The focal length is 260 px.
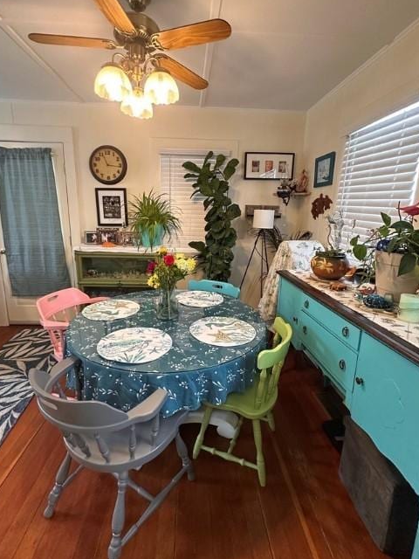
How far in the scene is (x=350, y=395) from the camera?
52.5 inches

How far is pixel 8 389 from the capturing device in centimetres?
207

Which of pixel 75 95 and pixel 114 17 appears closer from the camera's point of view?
pixel 114 17

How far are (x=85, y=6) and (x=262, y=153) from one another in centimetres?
210

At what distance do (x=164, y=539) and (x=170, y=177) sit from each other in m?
2.98

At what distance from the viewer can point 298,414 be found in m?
2.00

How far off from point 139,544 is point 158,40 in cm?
234

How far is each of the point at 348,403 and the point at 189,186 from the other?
258 cm

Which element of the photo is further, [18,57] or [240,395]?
[18,57]

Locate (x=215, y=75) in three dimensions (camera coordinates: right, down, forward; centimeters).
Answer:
(4, -170, 210)

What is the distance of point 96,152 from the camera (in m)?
2.84

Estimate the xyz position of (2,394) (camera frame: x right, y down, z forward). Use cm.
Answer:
(-165, 90, 202)

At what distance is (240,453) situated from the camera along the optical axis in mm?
1646

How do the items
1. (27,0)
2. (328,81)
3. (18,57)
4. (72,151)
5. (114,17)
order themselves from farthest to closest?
(72,151) → (328,81) → (18,57) → (27,0) → (114,17)

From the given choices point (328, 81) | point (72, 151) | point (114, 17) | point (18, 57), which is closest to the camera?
point (114, 17)

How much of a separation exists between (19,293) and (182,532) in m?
3.10

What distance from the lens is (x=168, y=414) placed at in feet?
3.82

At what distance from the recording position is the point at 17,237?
2.97 metres

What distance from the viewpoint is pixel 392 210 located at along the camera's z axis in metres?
1.77

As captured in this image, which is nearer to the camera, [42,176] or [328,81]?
[328,81]

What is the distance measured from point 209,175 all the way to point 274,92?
957mm

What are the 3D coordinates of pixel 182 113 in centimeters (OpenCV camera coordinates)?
(-31, -186, 282)

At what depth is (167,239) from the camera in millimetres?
3110
